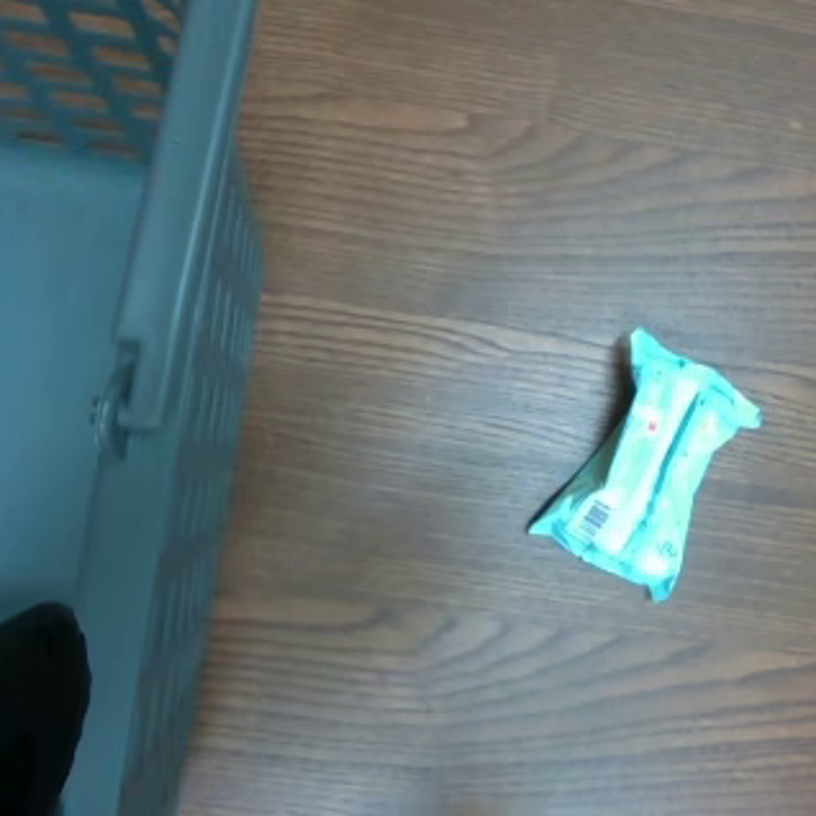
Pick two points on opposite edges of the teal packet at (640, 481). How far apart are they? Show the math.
Actual span ≈ 12.3 cm
Endpoints: (596, 566), (702, 364)
Span in the image = √((702 − 596)² + (566 − 364)²) = 228 px
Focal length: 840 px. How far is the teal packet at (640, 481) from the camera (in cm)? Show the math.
Distance from the camera = focal length × actual span / span in the image = 840 × 12.3 / 228 = 45.3 cm
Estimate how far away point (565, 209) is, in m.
0.490
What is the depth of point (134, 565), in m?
0.204
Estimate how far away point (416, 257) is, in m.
0.478
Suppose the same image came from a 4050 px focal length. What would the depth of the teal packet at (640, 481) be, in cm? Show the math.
Distance from the camera = focal length × actual span / span in the image = 4050 × 12.3 / 228 = 218.5 cm
